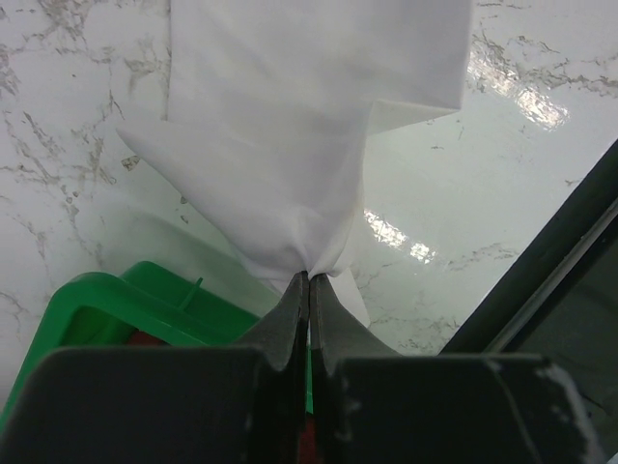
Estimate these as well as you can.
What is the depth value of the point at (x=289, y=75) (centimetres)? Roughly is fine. Looks like 19 cm.
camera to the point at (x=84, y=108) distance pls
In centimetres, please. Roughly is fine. I'd estimate 19 cm.
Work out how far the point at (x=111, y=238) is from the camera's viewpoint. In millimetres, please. The depth is 217 mm.
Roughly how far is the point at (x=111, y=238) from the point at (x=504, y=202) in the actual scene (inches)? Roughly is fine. roughly 9 in
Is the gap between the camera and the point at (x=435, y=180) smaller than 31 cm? Yes.
